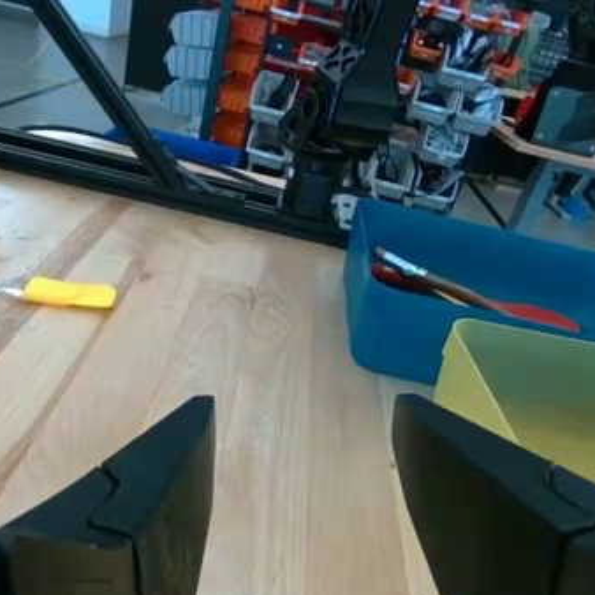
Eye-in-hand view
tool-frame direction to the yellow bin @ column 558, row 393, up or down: Down
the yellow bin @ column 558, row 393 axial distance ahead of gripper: 8.1 inches
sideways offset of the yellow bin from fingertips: Right 6.9 inches
